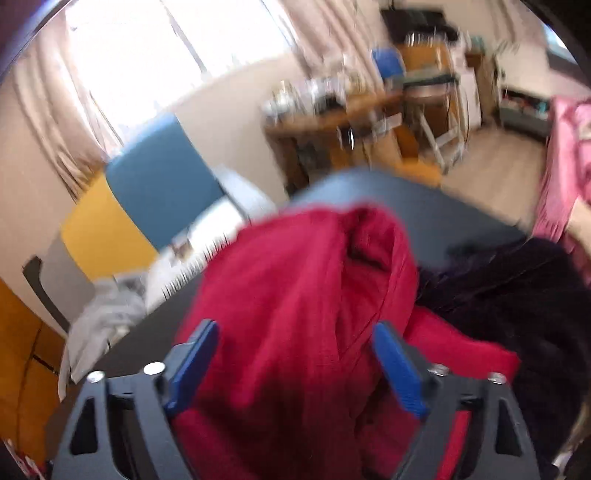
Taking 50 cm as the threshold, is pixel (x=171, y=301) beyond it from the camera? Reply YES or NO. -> NO.
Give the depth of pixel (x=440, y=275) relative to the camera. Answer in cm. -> ~20.9 cm.
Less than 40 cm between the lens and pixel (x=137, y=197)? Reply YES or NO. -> NO.
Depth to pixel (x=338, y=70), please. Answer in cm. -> ~76.7 cm.
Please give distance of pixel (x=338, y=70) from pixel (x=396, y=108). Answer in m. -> ~0.318 m.
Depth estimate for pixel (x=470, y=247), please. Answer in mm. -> ~215 mm.
